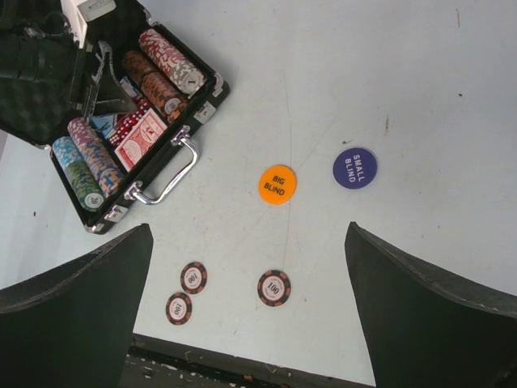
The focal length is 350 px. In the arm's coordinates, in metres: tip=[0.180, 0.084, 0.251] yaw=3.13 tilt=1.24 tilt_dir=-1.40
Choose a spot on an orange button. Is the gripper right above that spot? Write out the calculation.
Orange button: at (277, 181)
Going straight down, the gripper lands at: (358, 273)
Gap right in the image ≈ -0.087 m
Gap up in the image ≈ 0.113 m
Image right, in the arm's axes = (cos(yaw), sin(yaw)) = (cos(3.13), sin(3.13)) = (-1.000, 0.012)
Image up, in the arm's axes = (-sin(yaw), cos(yaw)) = (-0.012, -1.000)
Move = gap right · image right + gap up · image up = -0.087 · (-1.000, 0.012) + 0.113 · (-0.012, -1.000) = (0.086, -0.114) m
Target = tip + move = (0.180, 0.084) + (0.086, -0.114) = (0.266, -0.030) m
Distance to move = √(0.086² + (-0.114)²) = 0.143 m
Lined up (within 0.02 m)? 0.143 ≥ 0.02, so no
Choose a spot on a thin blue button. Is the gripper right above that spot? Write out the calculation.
Thin blue button: at (355, 166)
Going straight down, the gripper lands at: (358, 273)
Gap right in the image ≈ 0.007 m
Gap up in the image ≈ 0.116 m
Image right, in the arm's axes = (cos(yaw), sin(yaw)) = (cos(3.13), sin(3.13)) = (-1.000, 0.012)
Image up, in the arm's axes = (-sin(yaw), cos(yaw)) = (-0.012, -1.000)
Move = gap right · image right + gap up · image up = 0.007 · (-1.000, 0.012) + 0.116 · (-0.012, -1.000) = (-0.008, -0.116) m
Target = tip + move = (0.180, 0.084) + (-0.008, -0.116) = (0.172, -0.032) m
Distance to move = √((-0.008)² + (-0.116)²) = 0.116 m
Lined up (within 0.02 m)? 0.116 ≥ 0.02, so no
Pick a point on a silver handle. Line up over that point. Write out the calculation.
Silver handle: at (182, 139)
Going straight down, the gripper lands at: (358, 273)
Gap right in the image ≈ -0.214 m
Gap up in the image ≈ 0.186 m
Image right, in the arm's axes = (cos(yaw), sin(yaw)) = (cos(3.13), sin(3.13)) = (-1.000, 0.012)
Image up, in the arm's axes = (-sin(yaw), cos(yaw)) = (-0.012, -1.000)
Move = gap right · image right + gap up · image up = -0.214 · (-1.000, 0.012) + 0.186 · (-0.012, -1.000) = (0.212, -0.189) m
Target = tip + move = (0.180, 0.084) + (0.212, -0.189) = (0.392, -0.105) m
Distance to move = √(0.212² + (-0.189)²) = 0.284 m
Lined up before the move (within 0.02 m)? 0.284 ≥ 0.02, so no
